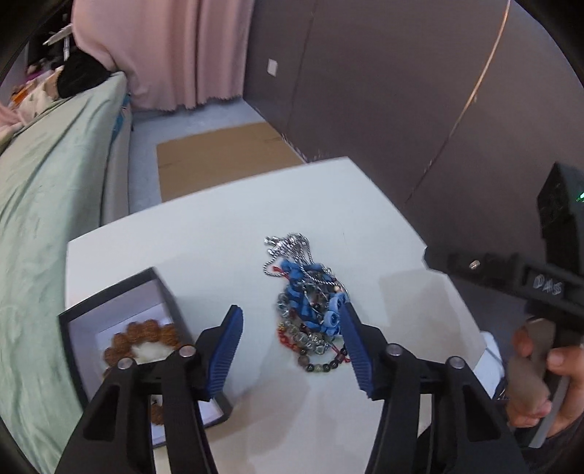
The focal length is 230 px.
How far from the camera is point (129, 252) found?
0.199 m

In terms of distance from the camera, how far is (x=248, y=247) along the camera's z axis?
230 mm

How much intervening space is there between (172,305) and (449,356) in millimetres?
284

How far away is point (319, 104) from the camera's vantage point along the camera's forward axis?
2.649ft

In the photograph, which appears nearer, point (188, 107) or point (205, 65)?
point (205, 65)

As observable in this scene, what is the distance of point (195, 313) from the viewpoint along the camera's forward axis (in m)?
0.183

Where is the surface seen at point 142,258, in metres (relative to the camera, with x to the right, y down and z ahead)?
(-0.158, 0.010, 0.199)

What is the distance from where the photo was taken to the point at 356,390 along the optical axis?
167 mm

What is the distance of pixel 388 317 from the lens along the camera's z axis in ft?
0.693

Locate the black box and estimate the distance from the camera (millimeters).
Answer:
[109, 310], 132 millimeters

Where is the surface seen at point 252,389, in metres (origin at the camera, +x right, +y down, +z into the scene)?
(-0.033, 0.116, 0.157)

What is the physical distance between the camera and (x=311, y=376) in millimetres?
171

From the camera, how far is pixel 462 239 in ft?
1.646

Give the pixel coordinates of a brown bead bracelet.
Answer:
[143, 337]

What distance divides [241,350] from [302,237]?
134 mm

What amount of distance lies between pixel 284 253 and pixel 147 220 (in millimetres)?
167

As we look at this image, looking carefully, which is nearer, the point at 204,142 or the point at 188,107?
the point at 204,142

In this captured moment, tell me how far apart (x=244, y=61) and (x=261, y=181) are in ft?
4.734
